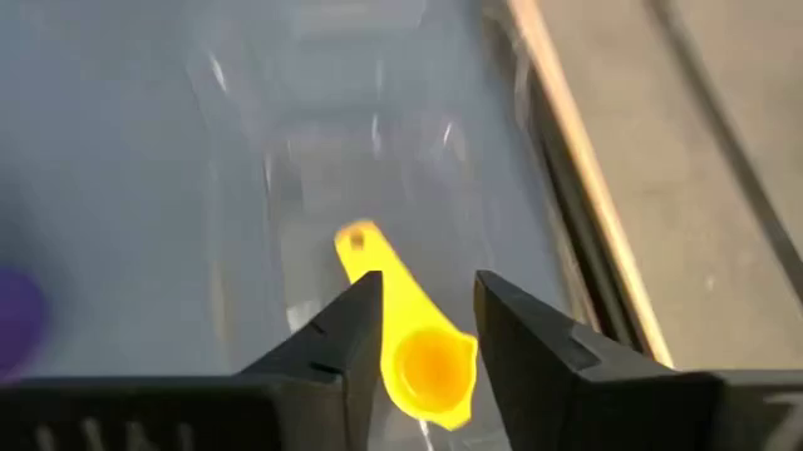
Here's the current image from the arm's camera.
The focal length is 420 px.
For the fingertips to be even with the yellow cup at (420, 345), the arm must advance 10.7 centimetres.
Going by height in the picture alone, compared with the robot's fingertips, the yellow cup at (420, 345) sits lower.
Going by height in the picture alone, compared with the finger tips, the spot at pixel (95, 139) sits higher.
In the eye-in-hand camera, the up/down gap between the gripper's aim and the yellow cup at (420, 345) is 9.5 centimetres down.
